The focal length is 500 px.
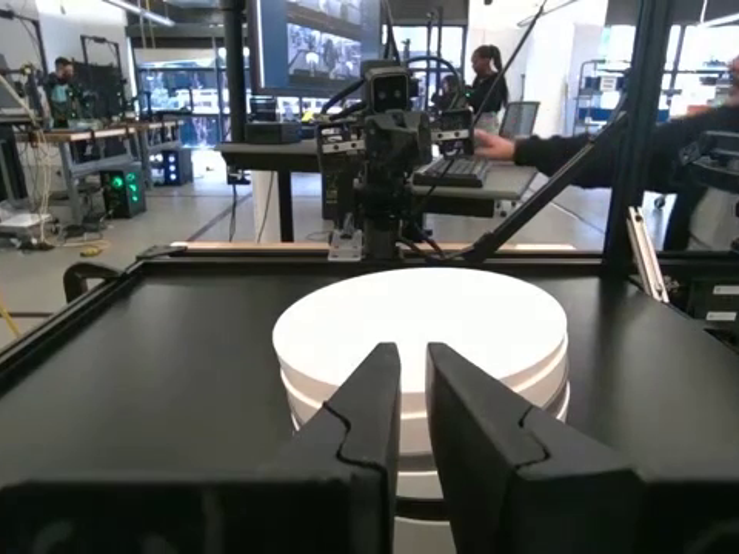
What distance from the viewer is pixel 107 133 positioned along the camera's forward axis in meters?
4.896

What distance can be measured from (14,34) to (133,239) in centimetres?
250.1

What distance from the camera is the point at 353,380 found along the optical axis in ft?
0.277

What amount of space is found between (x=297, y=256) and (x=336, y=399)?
74.5 cm

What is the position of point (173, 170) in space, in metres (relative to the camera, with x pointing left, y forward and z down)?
(2.363, 5.973, -1.286)

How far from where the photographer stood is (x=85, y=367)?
491 millimetres

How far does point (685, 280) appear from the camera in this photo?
0.770m

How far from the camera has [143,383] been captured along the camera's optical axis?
1.518ft

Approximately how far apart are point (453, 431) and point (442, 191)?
1.078m

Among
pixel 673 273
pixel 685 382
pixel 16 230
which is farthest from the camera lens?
pixel 16 230

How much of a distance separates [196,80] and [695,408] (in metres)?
5.906

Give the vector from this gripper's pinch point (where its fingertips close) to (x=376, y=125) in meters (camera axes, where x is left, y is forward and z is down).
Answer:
(0.002, 0.447, -0.189)

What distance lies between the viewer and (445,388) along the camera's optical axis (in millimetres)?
86

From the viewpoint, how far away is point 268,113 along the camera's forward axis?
1.320 meters

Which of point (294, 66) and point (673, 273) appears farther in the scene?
point (294, 66)

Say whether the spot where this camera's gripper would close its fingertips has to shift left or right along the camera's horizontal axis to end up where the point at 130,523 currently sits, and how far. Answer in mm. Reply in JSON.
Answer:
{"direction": "left", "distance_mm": 27}

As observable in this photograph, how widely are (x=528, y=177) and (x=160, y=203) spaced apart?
5.162 m

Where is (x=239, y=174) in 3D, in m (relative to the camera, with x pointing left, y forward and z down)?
(0.376, 1.438, -0.295)

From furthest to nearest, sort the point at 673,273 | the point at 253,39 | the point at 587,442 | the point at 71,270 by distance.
the point at 253,39, the point at 673,273, the point at 71,270, the point at 587,442

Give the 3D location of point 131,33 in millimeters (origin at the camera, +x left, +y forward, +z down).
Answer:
(2557, 5315, -2621)

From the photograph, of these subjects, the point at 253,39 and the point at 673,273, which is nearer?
the point at 673,273

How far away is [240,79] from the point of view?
1259 millimetres

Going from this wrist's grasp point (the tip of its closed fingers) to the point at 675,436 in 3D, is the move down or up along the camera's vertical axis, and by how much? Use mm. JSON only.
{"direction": "down", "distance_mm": 105}

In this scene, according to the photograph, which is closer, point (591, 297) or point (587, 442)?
point (587, 442)

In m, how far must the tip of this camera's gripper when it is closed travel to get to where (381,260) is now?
0.665

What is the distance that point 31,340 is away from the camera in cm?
51.4

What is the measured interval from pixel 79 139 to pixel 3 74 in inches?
29.73
